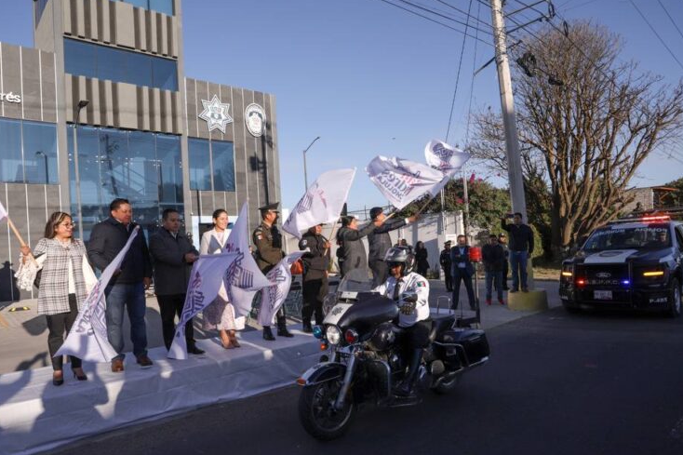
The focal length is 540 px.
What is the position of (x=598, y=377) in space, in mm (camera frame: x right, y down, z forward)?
(3005, 1761, 6358)

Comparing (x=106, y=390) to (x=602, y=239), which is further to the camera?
(x=602, y=239)

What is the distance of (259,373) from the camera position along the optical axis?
645 centimetres

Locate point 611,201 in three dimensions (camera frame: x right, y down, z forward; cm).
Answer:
(1233, -115, 2525)

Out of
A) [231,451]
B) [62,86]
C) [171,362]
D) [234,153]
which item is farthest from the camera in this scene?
[234,153]

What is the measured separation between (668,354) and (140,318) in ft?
22.6

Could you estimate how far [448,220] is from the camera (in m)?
24.9

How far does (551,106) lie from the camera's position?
2435 centimetres

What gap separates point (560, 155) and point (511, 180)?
13721 millimetres

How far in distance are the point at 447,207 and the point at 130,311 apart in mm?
25075

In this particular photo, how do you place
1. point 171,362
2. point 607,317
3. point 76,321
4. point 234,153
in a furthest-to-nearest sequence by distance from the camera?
point 234,153 > point 607,317 > point 171,362 > point 76,321

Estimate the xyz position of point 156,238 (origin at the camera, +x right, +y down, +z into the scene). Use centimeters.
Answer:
(-222, 14, 640)

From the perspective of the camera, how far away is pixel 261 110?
92.5 feet

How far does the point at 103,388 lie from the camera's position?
16.9 ft

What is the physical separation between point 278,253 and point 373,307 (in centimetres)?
308

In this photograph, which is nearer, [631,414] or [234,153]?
[631,414]

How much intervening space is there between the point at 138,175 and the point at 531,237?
55.7 feet

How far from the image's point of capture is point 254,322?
10.5 metres

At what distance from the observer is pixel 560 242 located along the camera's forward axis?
25800 millimetres

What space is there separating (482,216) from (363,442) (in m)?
23.7

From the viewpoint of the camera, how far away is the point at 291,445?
446 cm

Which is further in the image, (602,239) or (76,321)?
(602,239)

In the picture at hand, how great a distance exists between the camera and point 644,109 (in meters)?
23.6
